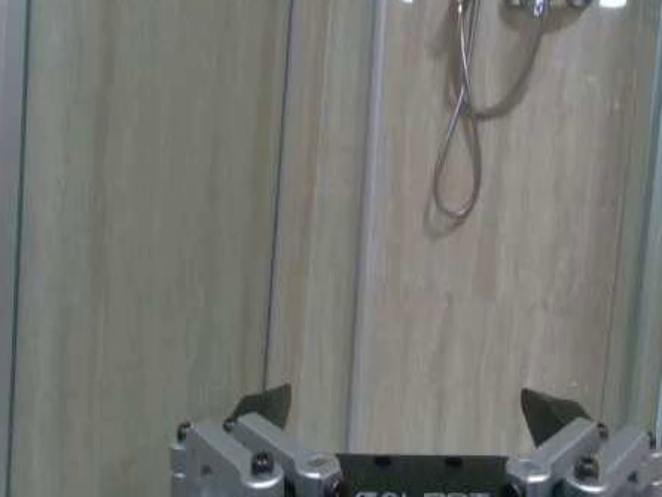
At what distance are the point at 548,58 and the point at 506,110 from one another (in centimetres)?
13.6

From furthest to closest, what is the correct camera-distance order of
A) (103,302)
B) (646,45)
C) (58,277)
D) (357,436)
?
(357,436) → (646,45) → (103,302) → (58,277)

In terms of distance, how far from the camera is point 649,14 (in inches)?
41.72

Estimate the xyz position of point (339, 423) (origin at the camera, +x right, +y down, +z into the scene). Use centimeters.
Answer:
(3.1, 36.8, 138.3)

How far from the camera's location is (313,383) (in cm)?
141.1

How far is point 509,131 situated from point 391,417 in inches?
25.47

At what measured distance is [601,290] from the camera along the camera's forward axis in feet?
3.62

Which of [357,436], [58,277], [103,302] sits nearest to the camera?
[58,277]

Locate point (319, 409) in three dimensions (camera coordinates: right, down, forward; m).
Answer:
(-0.027, 0.344, 1.406)

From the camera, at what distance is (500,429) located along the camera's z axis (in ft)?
3.95

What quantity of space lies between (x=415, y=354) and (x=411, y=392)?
7.7 cm

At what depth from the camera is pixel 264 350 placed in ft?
4.06

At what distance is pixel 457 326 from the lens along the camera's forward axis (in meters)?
1.25

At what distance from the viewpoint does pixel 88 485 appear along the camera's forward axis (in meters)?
0.79

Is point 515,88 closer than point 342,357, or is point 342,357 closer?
point 515,88

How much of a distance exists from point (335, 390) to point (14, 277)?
0.88 metres

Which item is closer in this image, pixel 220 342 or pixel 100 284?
pixel 100 284

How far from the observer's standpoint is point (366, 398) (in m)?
1.35

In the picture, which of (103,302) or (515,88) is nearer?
(103,302)

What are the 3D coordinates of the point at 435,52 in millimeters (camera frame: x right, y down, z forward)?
(280, -389, 1266)

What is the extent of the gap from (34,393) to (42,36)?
343 millimetres

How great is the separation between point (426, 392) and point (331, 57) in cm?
74.4

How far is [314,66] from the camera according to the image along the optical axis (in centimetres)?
134.7
